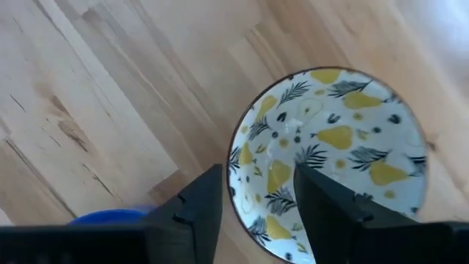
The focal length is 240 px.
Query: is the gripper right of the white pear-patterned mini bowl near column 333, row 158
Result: No
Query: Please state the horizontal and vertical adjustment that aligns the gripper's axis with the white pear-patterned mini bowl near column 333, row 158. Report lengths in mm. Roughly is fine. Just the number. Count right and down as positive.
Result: [58, 23]
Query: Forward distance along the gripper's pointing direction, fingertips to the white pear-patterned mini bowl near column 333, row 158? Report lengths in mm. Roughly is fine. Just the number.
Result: 60
